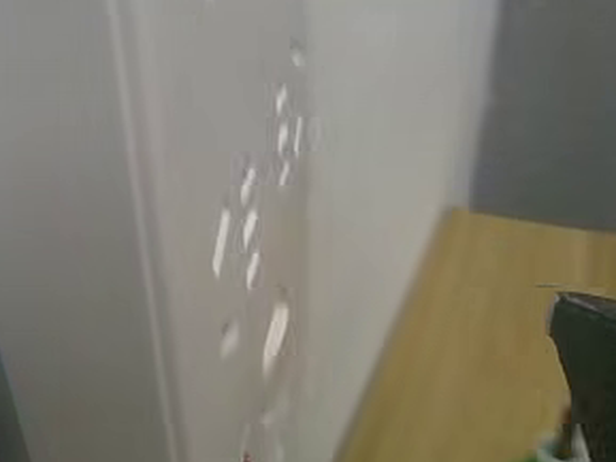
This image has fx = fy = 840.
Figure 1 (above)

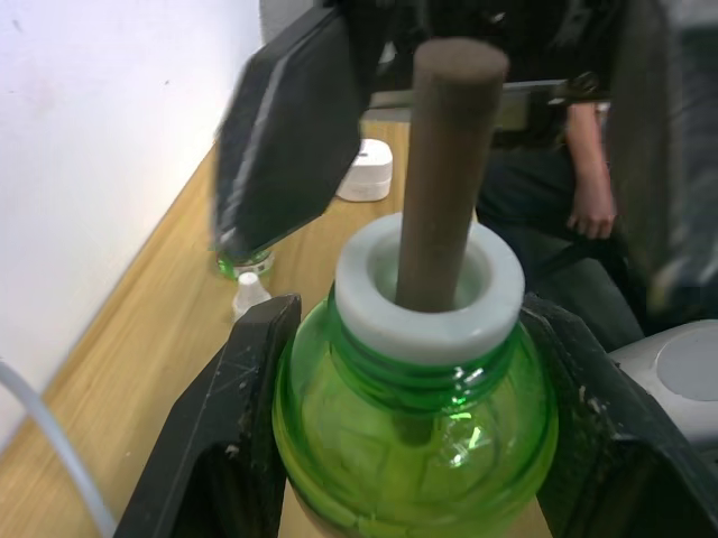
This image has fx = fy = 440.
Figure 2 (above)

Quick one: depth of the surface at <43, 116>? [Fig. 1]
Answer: 2.6 inches
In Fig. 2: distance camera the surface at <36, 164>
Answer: 10.3 inches
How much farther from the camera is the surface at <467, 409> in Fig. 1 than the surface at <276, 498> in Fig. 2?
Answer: 13.9 inches
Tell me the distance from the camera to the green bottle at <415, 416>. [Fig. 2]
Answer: 2.4 inches
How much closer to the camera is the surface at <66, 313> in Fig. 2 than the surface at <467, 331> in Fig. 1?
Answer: 7.7 inches
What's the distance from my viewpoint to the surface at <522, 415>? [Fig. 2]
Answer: 2.6 inches
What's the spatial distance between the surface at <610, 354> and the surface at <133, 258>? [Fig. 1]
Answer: 2.1 inches
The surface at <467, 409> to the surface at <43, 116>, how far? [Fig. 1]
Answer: 15.0 inches
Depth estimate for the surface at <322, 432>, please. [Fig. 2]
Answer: 2.5 inches
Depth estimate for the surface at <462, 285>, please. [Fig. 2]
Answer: 2.6 inches
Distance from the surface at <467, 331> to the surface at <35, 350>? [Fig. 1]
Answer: 16.8 inches
